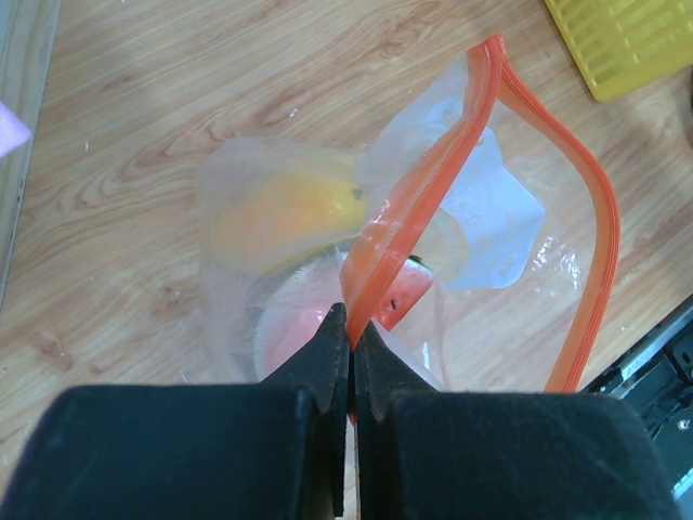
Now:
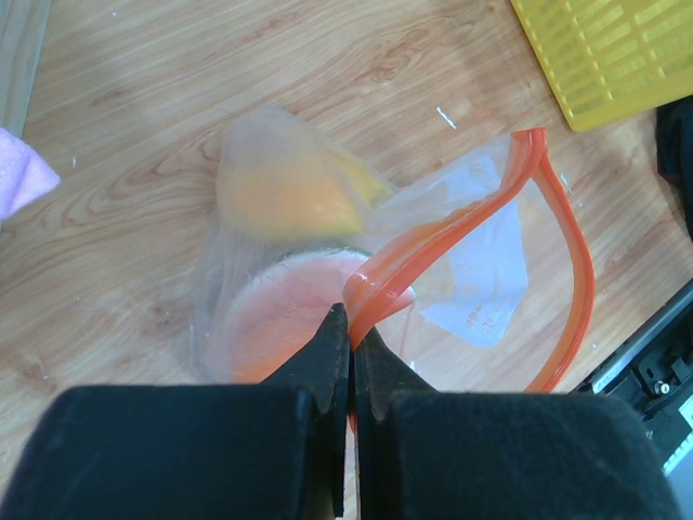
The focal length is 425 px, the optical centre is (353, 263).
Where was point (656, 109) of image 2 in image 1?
[690, 73]
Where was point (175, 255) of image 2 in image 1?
[185, 235]
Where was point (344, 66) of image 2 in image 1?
[352, 43]
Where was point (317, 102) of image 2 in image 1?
[325, 80]
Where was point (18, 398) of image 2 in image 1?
[38, 373]
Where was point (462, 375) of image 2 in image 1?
[479, 357]
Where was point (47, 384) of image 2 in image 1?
[63, 360]
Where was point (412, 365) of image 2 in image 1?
[425, 346]
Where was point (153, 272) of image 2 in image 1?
[163, 252]
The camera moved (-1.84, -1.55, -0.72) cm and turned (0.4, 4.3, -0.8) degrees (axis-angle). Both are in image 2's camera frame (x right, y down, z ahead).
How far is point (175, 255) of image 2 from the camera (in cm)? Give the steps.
Same point in image 1: (185, 235)
Lens distortion: small
Without the rotation = (185, 235) rotated by (-0.4, -4.3, 0.8) degrees = (147, 234)
Parallax in x = 147 − 175 = -28 px
Pixels from centre = 147 − 353 = -206 px
Depth = (focal length × move right − pixels from centre × move ahead) / parallax = (425 × (-1.84) − (-206) × (-0.72)) / (-28) = (-782 − 148.32) / (-28) = -930.32 / (-28) = 33.2 cm
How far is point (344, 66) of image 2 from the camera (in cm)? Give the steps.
Same point in image 1: (352, 43)
Lens distortion: small
Without the rotation = (352, 43) rotated by (-0.4, -4.3, 0.8) degrees = (323, 46)
Parallax in x = 323 − 344 = -21 px
Pixels from centre = 323 − 353 = -30 px
Depth = (focal length × move right − pixels from centre × move ahead) / parallax = (425 × (-1.84) − (-30) × (-0.72)) / (-21) = (-782 − 21.6) / (-21) = -803.6 / (-21) = 38.3 cm
